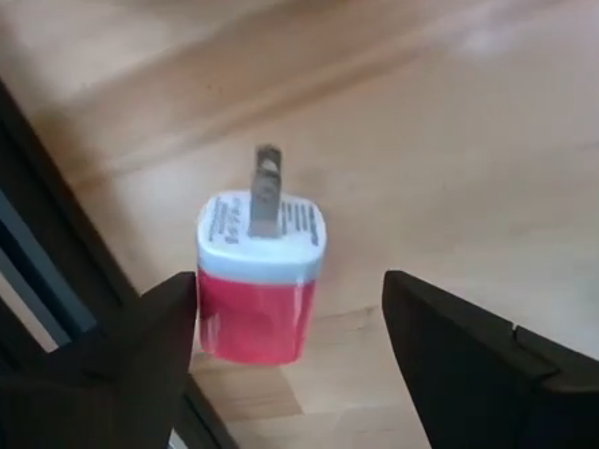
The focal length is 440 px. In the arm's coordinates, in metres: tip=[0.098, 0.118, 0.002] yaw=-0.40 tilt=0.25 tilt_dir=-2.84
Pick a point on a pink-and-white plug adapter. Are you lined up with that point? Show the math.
Pink-and-white plug adapter: pixel (259, 232)
Spot straight below the gripper: (293, 286)
Gap right in the picture ≈ -0.008 m
Gap up in the picture ≈ 0.015 m
Picture right, in the arm's axes = (cos(yaw), sin(yaw)) = (cos(-0.40), sin(-0.40)) = (0.921, -0.389)
Picture up, in the arm's axes = (-sin(yaw), cos(yaw)) = (0.389, 0.921)
Move = gap right × picture right + gap up × picture up = -0.008 × (0.921, -0.389) + 0.015 × (0.389, 0.921) = (-0.002, 0.017) m
Target = tip + move = (0.098, 0.118) + (-0.002, 0.017) = (0.096, 0.135) m
Distance to move = √((-0.002)² + 0.017²) = 0.017 m
Lined up (within 0.02 m)? 0.017 < 0.02, so yes
